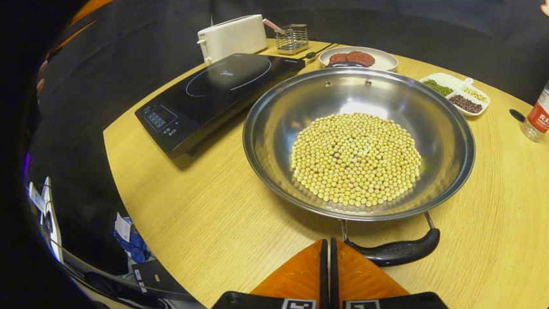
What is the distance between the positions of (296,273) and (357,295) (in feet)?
0.122

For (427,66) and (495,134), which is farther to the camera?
(427,66)

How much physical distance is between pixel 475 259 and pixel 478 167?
0.167 meters

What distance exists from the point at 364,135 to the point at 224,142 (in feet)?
0.722

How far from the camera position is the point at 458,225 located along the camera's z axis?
158 mm

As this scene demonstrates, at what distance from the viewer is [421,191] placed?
7.37 inches

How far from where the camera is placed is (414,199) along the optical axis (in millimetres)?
183

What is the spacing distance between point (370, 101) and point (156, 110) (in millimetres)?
403

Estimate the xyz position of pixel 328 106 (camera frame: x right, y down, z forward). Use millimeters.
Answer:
(85, -87, 317)

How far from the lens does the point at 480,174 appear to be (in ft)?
0.621

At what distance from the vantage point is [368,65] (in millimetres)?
449

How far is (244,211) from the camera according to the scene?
0.804ft

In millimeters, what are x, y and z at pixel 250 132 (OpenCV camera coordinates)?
(-28, -27, 234)

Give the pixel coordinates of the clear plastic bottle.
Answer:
(544,106)

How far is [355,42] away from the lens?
0.601 metres

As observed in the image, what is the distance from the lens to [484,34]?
25.3cm

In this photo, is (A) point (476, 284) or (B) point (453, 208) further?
(B) point (453, 208)

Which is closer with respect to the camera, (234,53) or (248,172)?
(248,172)
